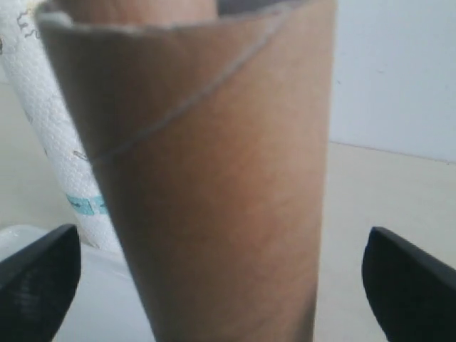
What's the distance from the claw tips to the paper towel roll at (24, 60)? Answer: around 213 millimeters
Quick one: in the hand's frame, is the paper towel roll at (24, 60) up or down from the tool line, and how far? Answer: 49 millimeters up
